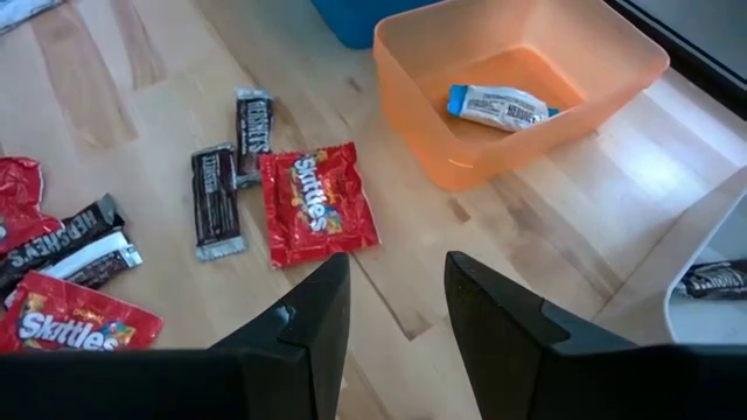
### If the gripper's shell got scuffed by the red pack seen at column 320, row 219, which side, left or right in the camera's view, would the scuff most likely be on?
left

### If the camera image were accidentally flipped horizontally twice, which side of the gripper would the red pack be on, left or right?
left

### If a marble started at the red sweet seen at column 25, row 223 and rolled straight toward the right edge of the photo, would it cross the photo's centre line?
yes

### If a perception system reported the red sweet's side relative to the gripper in the camera view without error, which side would it report, right or left?
left

